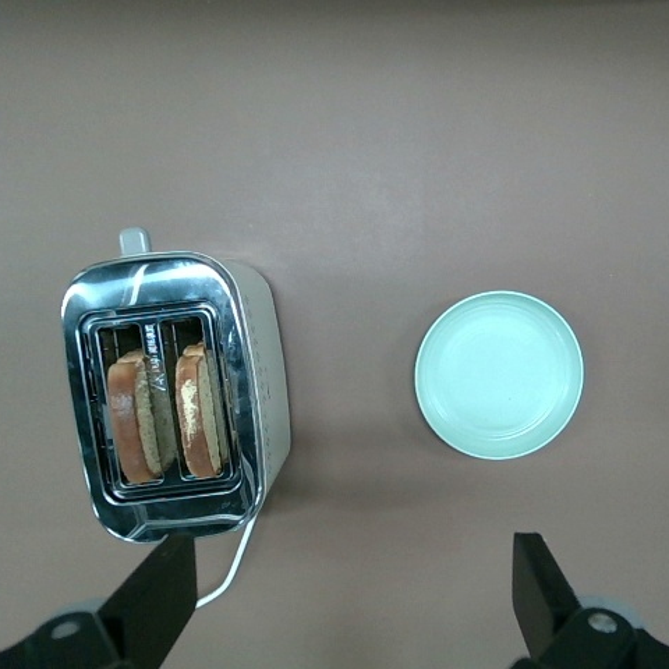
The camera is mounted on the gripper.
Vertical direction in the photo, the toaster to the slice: down.
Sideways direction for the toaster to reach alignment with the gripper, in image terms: right.
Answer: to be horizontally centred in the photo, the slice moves right.
